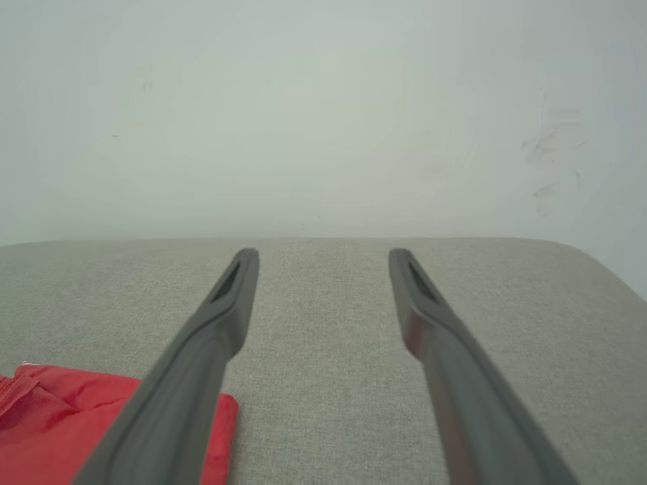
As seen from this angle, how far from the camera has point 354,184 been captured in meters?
0.67

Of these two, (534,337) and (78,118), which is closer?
(534,337)

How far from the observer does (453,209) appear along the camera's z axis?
26.17 inches

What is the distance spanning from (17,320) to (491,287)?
1.909 feet

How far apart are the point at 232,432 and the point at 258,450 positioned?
0.03 meters

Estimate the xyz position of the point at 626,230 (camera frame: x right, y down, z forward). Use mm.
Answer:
(608, -24, 645)

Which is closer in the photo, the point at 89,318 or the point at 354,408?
the point at 354,408

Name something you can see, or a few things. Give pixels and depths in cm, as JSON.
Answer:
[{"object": "garment", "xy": [46, 432], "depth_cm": 24.3}]

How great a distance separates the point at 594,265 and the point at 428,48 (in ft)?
1.39

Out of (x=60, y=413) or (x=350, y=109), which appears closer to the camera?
(x=60, y=413)

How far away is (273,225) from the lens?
0.73m

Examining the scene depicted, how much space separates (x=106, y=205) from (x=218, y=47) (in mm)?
450

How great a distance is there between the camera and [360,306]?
0.37 m

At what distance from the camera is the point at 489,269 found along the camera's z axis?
43.3cm

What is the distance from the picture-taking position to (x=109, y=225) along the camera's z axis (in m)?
0.78

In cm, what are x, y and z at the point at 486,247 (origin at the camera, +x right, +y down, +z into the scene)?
(24.3, 0.7, 49.2)

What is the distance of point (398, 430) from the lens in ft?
0.83

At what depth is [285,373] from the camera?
30.1 cm
